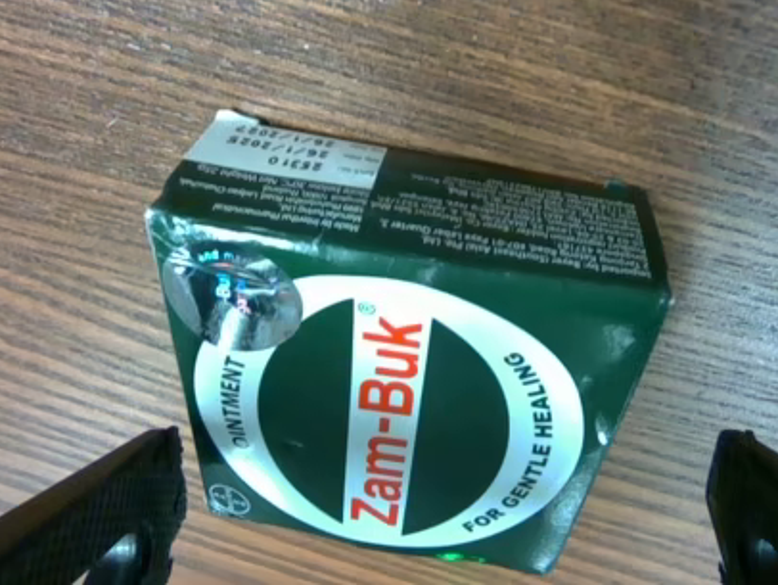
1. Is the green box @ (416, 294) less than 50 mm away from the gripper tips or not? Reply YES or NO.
YES.
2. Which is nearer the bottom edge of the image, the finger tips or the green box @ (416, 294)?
The finger tips.
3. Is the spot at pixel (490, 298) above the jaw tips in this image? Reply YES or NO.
YES.
